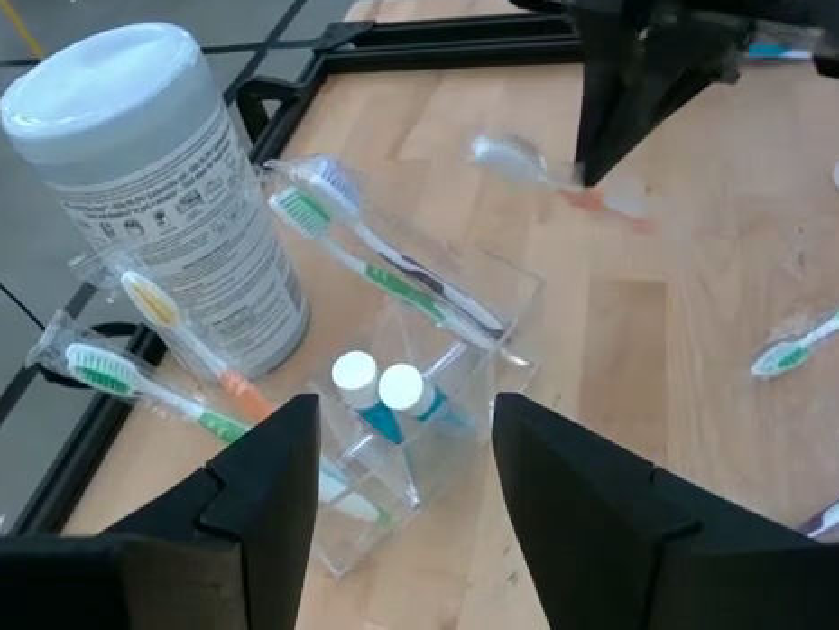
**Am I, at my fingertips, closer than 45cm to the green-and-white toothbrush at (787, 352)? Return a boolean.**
true

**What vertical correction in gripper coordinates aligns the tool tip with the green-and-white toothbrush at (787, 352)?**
7.9cm down

